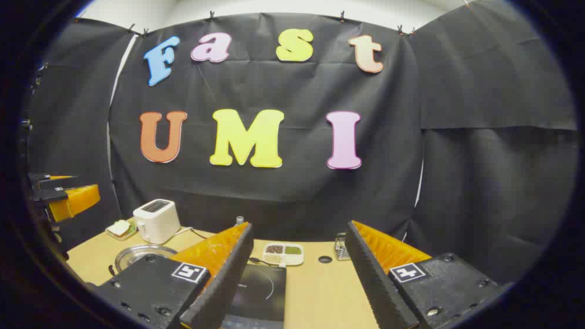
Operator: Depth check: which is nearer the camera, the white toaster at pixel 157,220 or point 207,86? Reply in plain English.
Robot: Of the two, the white toaster at pixel 157,220 and point 207,86, the one nearest the camera is the white toaster at pixel 157,220.
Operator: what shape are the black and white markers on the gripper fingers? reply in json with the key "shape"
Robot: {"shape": "square"}
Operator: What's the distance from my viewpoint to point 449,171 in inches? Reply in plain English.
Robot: The picture puts point 449,171 at a depth of 26.0 inches.
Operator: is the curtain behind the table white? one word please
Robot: no
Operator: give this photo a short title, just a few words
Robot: robot gripper facing a fast umi sign
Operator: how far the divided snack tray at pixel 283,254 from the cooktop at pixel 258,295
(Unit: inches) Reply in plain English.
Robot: The divided snack tray at pixel 283,254 and the cooktop at pixel 258,295 are 11.5 inches apart.
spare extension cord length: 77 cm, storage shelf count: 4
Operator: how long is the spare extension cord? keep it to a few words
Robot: 77 cm
